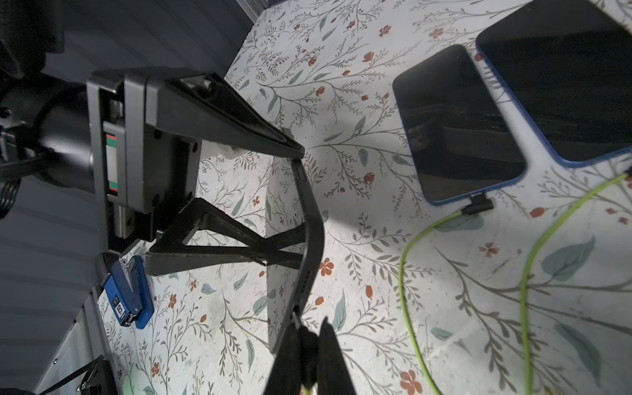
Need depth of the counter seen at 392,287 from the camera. 203mm.
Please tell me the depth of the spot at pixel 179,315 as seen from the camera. 333mm.
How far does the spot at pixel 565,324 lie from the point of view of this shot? 145mm.
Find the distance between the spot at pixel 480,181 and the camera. 191mm.
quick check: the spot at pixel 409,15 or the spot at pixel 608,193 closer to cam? The spot at pixel 608,193.
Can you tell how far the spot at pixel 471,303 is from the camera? 171mm.
